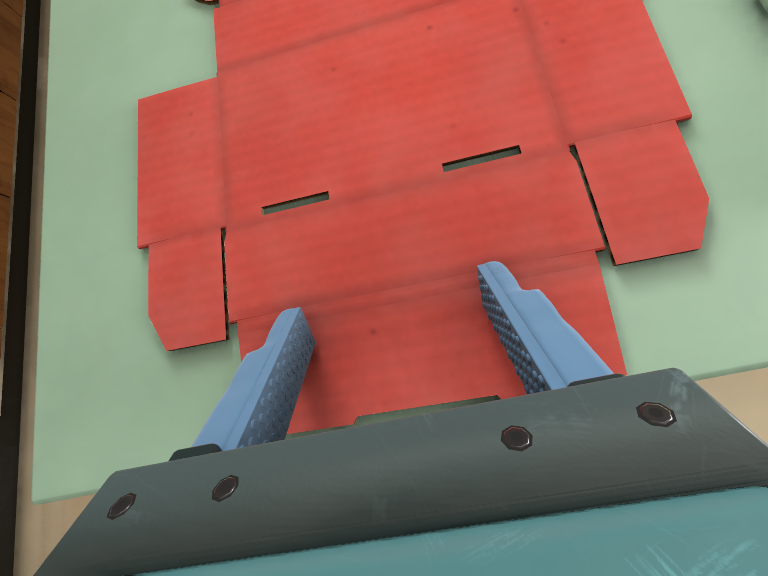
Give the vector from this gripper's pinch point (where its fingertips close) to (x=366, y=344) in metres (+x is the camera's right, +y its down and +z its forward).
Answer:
(-0.011, 0.018, 0.005)

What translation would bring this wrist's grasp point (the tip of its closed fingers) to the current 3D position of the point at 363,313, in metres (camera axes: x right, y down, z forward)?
(-0.013, 0.004, 0.008)

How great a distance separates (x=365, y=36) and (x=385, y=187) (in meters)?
0.09

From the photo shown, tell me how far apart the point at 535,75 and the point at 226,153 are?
0.545 ft

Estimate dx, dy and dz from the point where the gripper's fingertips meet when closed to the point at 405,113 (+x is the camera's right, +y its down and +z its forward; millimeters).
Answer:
(8, -98, 26)

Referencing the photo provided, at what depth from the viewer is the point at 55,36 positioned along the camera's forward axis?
0.24m

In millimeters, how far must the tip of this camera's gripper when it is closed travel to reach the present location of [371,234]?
38

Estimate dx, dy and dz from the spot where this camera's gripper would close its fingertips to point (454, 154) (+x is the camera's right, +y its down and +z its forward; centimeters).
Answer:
(3.1, -7.3, 1.7)

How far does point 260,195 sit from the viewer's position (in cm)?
18.3

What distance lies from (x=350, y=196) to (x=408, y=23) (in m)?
0.10

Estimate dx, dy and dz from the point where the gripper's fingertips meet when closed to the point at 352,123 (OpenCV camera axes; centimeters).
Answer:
(-2.0, -9.4, 3.0)

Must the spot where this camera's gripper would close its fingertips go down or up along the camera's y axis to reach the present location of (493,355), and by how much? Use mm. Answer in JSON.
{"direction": "down", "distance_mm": 21}

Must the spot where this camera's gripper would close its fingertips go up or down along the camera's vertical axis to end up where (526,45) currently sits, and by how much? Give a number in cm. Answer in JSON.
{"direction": "up", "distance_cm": 13.0}

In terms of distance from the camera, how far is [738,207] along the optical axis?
0.478 ft

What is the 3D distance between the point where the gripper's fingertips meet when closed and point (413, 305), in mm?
11

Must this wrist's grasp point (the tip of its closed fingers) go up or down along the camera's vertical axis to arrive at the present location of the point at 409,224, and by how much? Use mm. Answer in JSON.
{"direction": "up", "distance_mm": 38}

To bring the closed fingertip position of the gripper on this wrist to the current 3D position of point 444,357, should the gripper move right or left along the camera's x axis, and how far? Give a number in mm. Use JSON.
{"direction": "right", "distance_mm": 23}

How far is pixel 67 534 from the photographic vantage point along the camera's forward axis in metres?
0.06

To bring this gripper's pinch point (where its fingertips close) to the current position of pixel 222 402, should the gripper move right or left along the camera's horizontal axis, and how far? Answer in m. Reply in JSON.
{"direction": "left", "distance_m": 0.052}

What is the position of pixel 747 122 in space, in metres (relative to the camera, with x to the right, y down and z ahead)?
(0.159, -0.073, 0.152)
